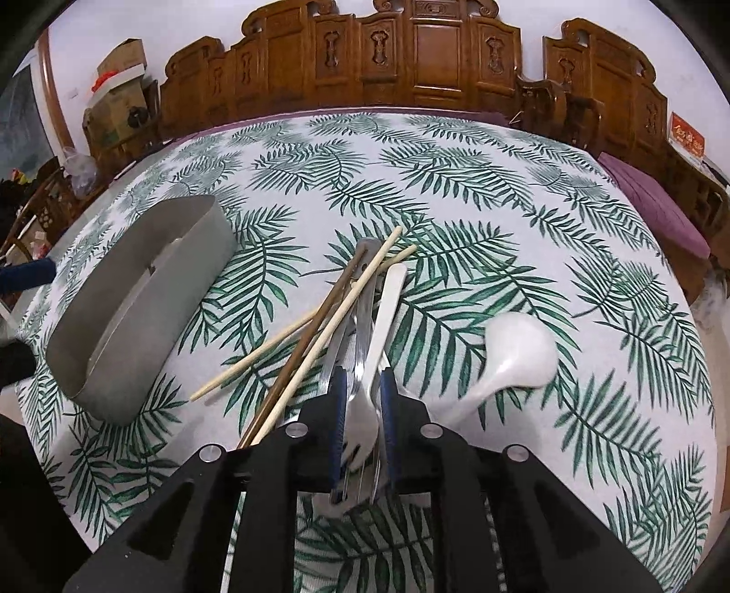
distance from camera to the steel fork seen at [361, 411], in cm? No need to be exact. The camera is 13 cm from the steel fork seen at [361, 411].
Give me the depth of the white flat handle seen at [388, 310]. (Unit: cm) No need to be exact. The white flat handle seen at [388, 310] sits about 17 cm away.
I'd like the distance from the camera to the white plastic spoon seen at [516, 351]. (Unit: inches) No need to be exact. I'd say 5 in.
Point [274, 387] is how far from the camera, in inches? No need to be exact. Looks like 6 in.
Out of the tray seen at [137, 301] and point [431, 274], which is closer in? The tray seen at [137, 301] is closer.
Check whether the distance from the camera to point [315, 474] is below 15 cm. Yes.
